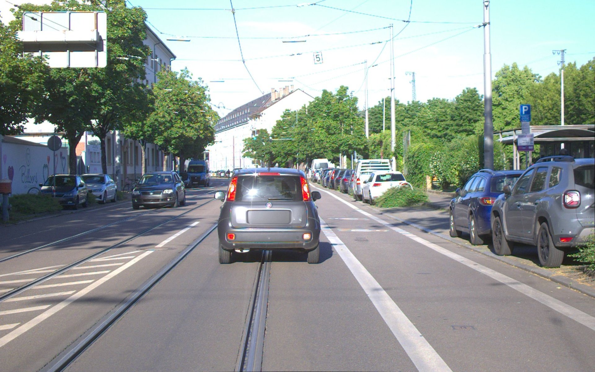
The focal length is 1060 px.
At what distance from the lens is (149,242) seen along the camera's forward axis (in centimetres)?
2182

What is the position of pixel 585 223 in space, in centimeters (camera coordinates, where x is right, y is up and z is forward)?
(406, -57, 1485)

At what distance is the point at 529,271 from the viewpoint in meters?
16.0

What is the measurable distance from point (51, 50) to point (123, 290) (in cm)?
2686

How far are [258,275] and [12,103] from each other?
21.8 meters

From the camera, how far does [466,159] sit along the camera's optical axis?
157 ft

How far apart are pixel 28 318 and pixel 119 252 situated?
331 inches

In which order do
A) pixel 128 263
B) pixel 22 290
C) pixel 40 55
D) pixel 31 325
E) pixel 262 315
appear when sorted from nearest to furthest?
pixel 31 325 → pixel 262 315 → pixel 22 290 → pixel 128 263 → pixel 40 55

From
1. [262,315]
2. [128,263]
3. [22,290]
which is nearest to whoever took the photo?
[262,315]

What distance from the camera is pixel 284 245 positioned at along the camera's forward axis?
15.8 m

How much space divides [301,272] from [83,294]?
3.79 m

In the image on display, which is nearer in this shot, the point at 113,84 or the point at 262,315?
the point at 262,315

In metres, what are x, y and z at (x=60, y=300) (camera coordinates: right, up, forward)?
(-2.71, -1.36, 12.22)

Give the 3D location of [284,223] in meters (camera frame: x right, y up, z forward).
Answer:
(-0.18, -0.63, 16.16)

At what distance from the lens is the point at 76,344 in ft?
30.6

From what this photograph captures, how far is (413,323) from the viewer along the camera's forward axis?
10.5 meters

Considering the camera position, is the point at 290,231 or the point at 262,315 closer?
the point at 262,315

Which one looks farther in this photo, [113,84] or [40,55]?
[113,84]

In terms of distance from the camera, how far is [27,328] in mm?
10077

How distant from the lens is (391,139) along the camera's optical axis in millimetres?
78033

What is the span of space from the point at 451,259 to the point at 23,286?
24.7 feet

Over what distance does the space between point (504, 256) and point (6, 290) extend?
875 centimetres

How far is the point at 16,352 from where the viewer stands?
878 cm
